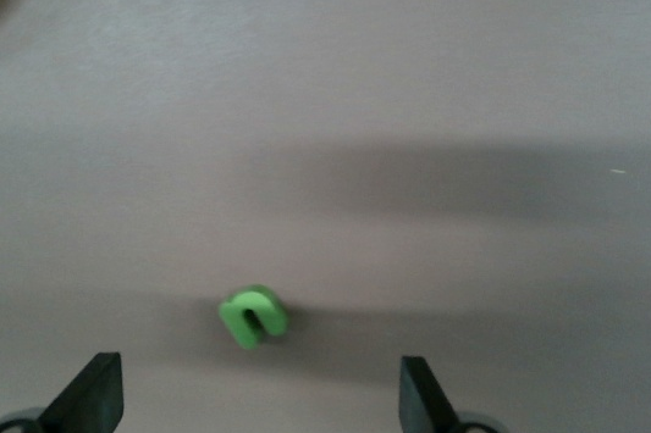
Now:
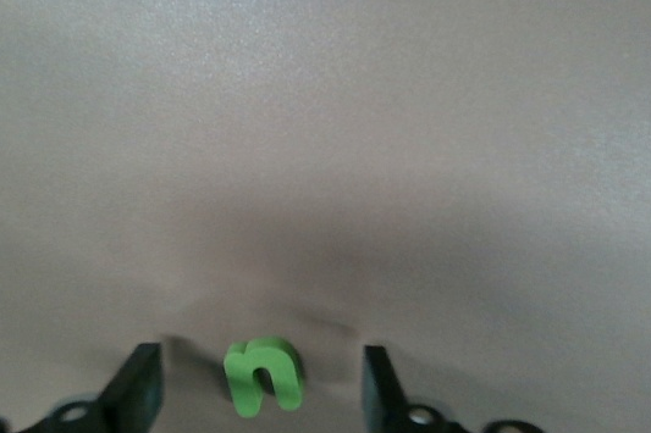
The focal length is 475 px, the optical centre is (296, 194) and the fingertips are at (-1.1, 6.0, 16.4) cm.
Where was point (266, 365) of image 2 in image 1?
[251, 307]
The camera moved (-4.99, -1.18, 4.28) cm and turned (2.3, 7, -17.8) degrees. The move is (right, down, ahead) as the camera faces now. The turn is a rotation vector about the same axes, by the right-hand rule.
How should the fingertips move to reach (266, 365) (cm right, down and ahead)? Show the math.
Same point in image 1: (251, 307)
Lens distortion: small
Corrected for the turn = (251, 307) rotated by (-2.3, -7, 17.8) degrees = (155, 301)
Parallax in x = 155 - 266 = -111 px
Pixels from centre = 155 - 296 = -141 px
Depth = (focal length × move right - pixels from centre × move ahead) / parallax = (475 × (-4.99) - (-141) × 4.28) / (-111) = (-2370.25 - (-603.48)) / (-111) = -1766.77 / (-111) = 15.9 cm
Right of the camera = (x - centre x) × depth / focal length = (266 - 296) × 15.9 / 475 = -1.0 cm
Down from the camera = (y - centre y) × depth / focal length = (365 - 194) × 15.9 / 475 = 5.7 cm
From the fingertips = (right, down, depth) - fingertips = (-1.0, 5.7, 15.9) - (-1.1, 6.0, 16.4) = (0.1, -0.3, -0.5) cm
Between the fingers? yes
